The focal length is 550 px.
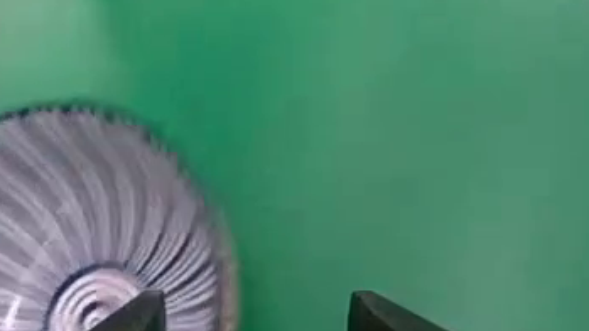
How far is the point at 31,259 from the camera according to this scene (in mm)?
186

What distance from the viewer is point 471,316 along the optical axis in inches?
6.91

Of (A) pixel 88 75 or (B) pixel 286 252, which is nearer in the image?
(B) pixel 286 252

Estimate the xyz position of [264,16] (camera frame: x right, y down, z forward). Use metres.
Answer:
(-0.013, -0.061, 0.232)

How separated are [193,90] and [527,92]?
121 mm

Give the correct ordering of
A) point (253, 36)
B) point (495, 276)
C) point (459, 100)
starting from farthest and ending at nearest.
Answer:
point (253, 36) → point (459, 100) → point (495, 276)

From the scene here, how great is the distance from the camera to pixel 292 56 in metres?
0.22

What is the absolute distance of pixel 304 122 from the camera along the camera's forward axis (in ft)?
0.69

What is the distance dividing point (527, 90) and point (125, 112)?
150 mm

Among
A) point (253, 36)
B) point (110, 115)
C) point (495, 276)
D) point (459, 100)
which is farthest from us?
point (253, 36)

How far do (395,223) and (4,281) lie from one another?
0.14m

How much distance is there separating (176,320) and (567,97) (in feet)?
0.49

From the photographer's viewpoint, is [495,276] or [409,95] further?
[409,95]

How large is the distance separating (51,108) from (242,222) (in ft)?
0.25

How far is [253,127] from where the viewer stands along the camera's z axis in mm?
212

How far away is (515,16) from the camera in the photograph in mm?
215

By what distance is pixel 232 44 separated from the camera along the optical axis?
229 mm

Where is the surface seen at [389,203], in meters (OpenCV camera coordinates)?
(0.031, 0.013, 0.193)

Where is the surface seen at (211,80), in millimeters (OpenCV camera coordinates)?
(-34, -34, 223)

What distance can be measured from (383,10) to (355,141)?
2.18 inches

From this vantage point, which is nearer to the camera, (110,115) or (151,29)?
(110,115)

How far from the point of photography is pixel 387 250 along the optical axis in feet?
0.61

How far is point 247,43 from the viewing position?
228mm
